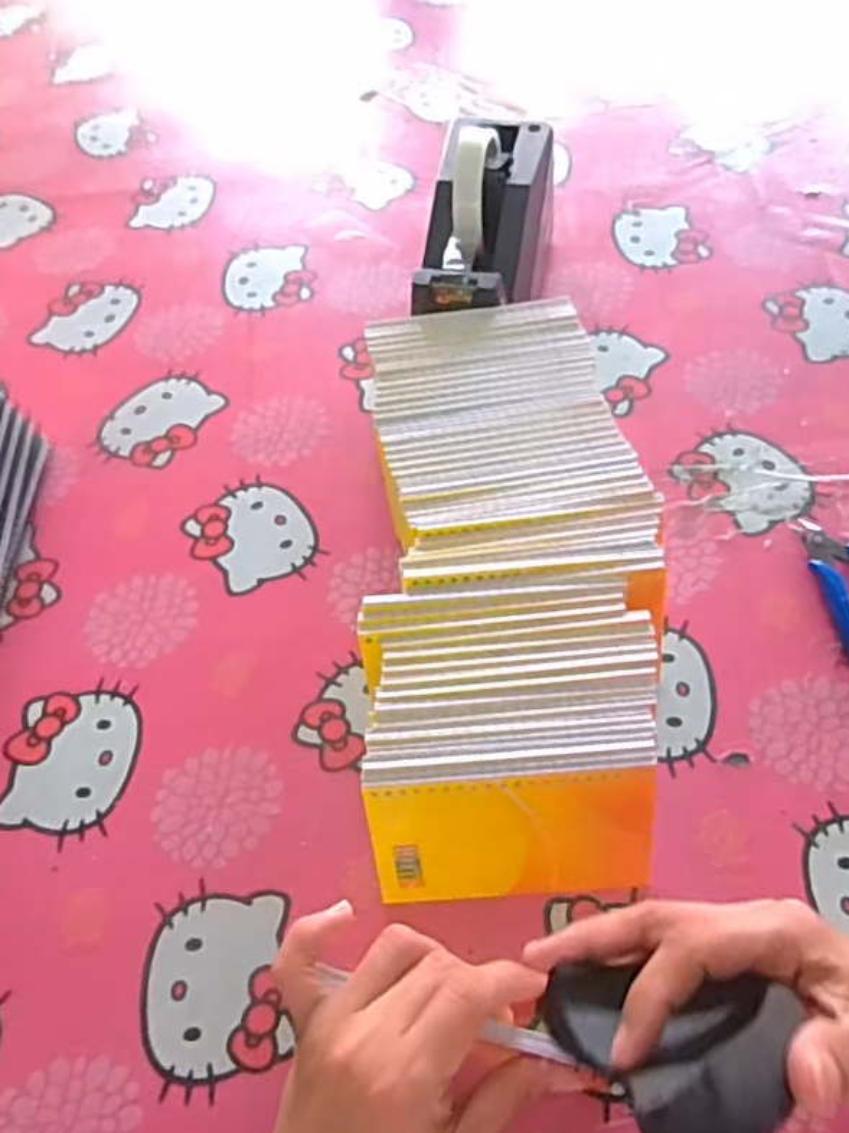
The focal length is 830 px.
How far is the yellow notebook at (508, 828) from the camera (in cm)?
38.7
